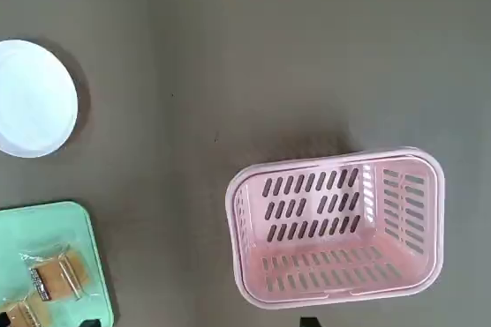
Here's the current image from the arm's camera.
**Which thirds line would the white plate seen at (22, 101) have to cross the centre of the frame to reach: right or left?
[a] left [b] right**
[b] right

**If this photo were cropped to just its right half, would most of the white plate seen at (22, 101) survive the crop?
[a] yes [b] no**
[b] no

